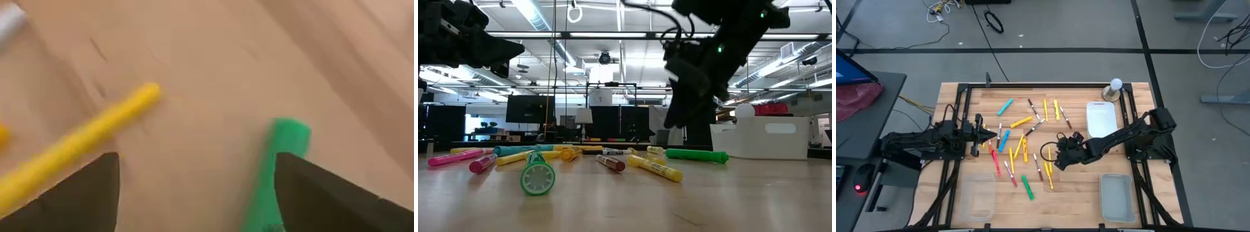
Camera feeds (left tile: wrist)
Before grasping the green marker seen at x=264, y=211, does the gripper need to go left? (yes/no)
No.

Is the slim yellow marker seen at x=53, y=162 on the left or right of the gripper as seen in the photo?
Left.

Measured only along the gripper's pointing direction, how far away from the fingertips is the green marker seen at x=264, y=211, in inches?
Around 1.3 inches.

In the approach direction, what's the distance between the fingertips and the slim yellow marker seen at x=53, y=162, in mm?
Around 44 millimetres.

